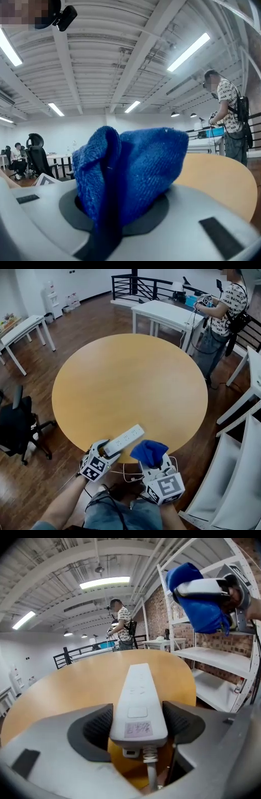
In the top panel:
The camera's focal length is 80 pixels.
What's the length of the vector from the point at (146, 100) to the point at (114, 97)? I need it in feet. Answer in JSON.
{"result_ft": 5.8}
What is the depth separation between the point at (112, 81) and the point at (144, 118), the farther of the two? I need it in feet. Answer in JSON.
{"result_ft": 8.1}
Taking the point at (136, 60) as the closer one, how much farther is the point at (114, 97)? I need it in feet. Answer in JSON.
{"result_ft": 5.2}
